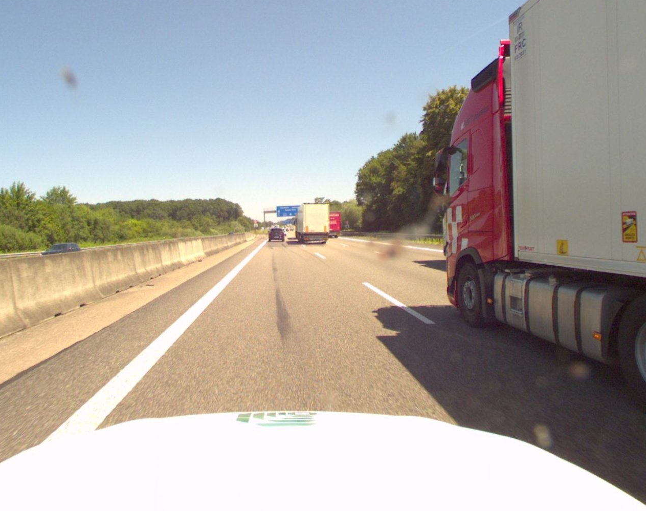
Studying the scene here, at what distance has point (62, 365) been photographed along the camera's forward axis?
543 centimetres

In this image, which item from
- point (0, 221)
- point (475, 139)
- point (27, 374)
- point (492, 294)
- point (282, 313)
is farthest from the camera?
point (0, 221)

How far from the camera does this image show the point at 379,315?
346 inches

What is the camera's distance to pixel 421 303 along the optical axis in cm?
1009

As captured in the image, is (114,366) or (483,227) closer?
(114,366)

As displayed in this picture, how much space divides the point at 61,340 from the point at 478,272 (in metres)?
6.06

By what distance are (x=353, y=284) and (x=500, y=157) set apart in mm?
7282

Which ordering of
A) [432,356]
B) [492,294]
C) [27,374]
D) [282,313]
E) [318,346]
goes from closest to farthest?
[27,374] < [432,356] < [318,346] < [492,294] < [282,313]

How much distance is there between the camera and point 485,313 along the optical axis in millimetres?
7390

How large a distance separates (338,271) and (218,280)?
4.45 m

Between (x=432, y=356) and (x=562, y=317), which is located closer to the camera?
(x=562, y=317)

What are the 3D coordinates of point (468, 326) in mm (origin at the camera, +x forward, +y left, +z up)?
(7759, -2115, -1029)

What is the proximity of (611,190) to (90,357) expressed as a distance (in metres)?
5.72

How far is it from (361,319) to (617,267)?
4473 mm

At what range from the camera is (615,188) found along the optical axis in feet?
14.6

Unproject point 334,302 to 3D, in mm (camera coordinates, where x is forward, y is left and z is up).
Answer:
(10504, -168, -945)

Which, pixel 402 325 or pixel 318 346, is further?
pixel 402 325

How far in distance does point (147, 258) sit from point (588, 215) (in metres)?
14.2

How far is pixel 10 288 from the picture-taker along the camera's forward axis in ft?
25.2

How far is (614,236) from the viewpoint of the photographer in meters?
4.50

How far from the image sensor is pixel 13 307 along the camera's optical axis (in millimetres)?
7669

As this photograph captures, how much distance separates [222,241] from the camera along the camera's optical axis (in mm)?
38678

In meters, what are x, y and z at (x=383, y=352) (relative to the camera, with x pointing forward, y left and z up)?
(6.19, -0.68, -1.14)
